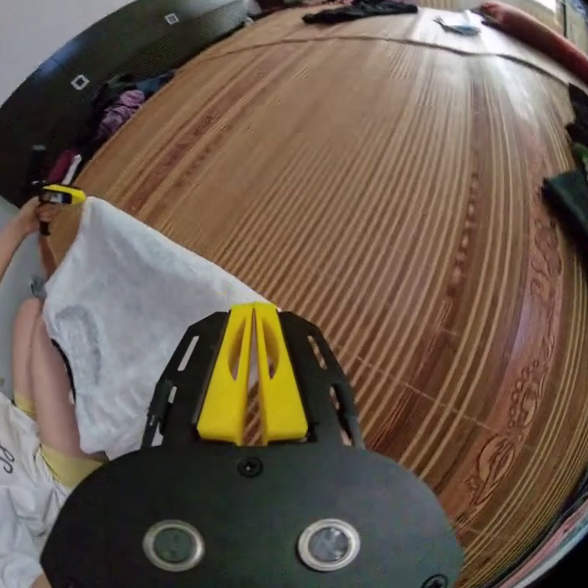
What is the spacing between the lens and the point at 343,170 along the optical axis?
0.436 m

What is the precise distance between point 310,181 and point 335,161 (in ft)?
0.232

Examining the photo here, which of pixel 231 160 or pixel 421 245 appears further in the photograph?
pixel 231 160

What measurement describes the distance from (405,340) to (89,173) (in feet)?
5.025

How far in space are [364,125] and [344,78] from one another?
28.8 cm

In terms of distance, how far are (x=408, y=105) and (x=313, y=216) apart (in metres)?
0.422

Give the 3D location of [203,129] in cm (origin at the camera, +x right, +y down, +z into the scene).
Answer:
(-28.4, -55.6, 64.3)

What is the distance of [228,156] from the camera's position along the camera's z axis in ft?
1.800

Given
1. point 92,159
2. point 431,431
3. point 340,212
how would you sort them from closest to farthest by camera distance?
point 431,431
point 340,212
point 92,159

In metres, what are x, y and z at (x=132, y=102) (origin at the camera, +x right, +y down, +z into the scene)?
(-0.973, -1.233, 0.955)

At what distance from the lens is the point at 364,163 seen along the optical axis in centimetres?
42.9

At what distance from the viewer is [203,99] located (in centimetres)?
75.0

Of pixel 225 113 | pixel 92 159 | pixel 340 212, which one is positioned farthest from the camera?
pixel 92 159

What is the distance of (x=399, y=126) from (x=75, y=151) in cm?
169.7

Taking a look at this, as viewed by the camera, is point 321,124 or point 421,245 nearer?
point 421,245

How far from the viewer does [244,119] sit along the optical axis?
1.954 feet

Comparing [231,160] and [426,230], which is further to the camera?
[231,160]

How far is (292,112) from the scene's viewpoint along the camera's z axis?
548 mm

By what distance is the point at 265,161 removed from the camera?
50.3 centimetres

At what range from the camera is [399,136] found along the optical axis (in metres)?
0.431

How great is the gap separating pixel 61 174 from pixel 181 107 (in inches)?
34.61

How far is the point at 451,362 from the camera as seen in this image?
0.937ft

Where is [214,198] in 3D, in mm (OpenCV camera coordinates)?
(-180, -226, 505)
